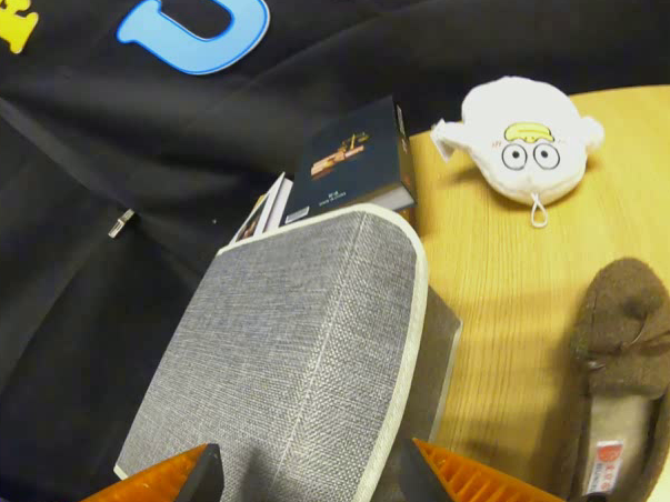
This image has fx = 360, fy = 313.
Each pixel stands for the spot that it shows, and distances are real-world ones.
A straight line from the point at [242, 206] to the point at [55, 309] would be 66 cm long.
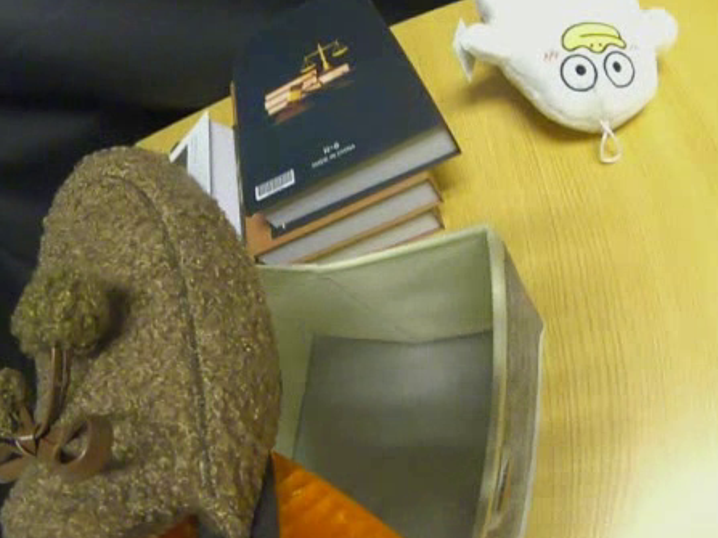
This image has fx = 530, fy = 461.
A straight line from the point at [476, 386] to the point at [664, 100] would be 33 cm long.
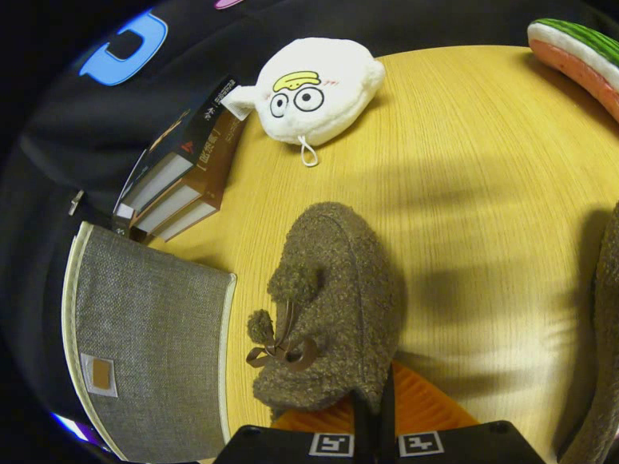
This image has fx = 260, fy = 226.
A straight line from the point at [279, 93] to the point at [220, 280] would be 23 cm long.
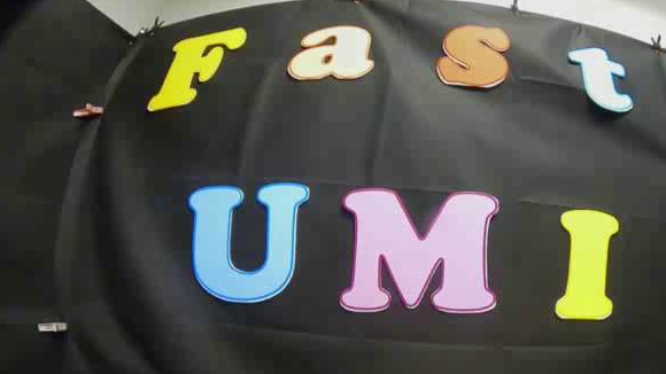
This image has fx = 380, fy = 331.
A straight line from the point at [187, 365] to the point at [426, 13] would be 131 cm long.
